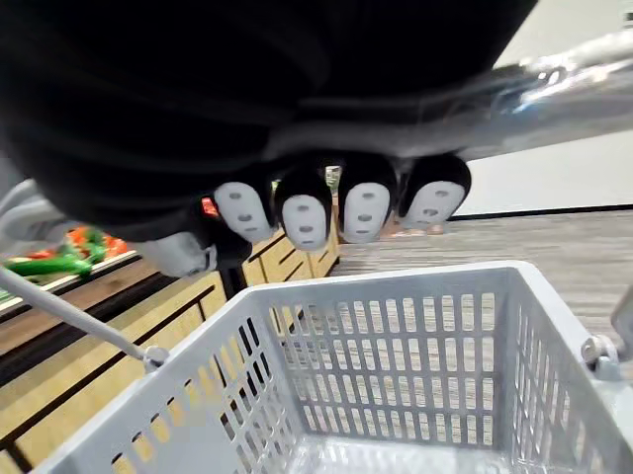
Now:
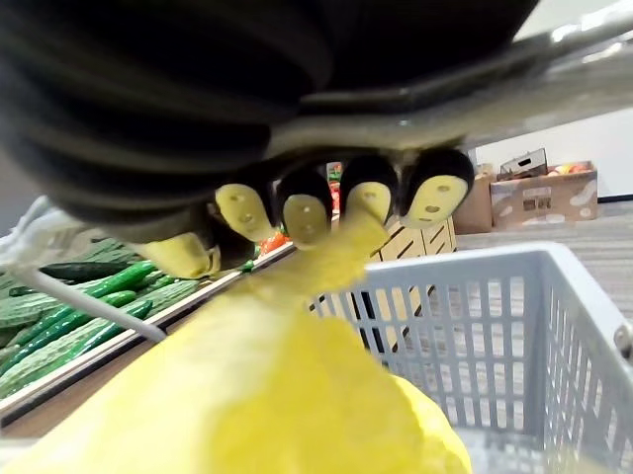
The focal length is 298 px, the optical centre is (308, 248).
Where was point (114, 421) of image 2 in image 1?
out of view
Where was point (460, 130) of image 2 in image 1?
on the gripper
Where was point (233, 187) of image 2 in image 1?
on the gripper
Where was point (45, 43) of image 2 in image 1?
on the gripper
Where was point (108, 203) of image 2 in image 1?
on the gripper
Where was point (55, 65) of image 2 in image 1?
on the gripper
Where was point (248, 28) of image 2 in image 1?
on the gripper
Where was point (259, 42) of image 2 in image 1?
on the gripper
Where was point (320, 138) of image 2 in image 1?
on the gripper
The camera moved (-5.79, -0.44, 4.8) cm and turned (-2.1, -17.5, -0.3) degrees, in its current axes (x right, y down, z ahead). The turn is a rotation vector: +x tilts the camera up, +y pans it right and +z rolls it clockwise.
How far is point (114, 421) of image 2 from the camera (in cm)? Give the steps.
Match in image 1: out of view, so can't triangulate
Estimated depth ≈ 8.0 cm
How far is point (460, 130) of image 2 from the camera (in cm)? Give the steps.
Match in image 1: it moves with the camera, so can't triangulate
Estimated depth ≈ 6.8 cm
